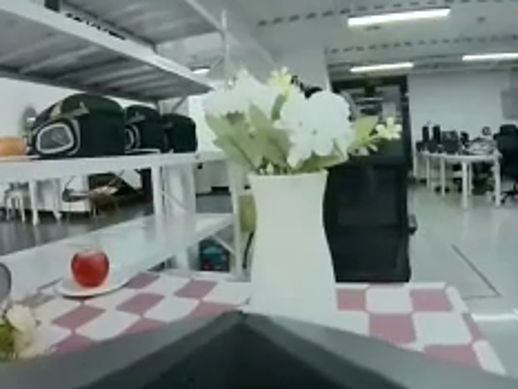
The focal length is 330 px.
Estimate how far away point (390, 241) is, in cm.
138.8
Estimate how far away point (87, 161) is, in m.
0.955
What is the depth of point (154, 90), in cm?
203.8
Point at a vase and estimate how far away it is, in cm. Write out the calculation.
Location: (290, 243)
Opposite edges: (252, 244), (327, 244)
Size in the image = 327 - 252 = 75 px
Actual size ≈ 7.3 cm
Depth = focal length × actual size / size in the image = 330 × 7.3 / 75 = 32.1 cm
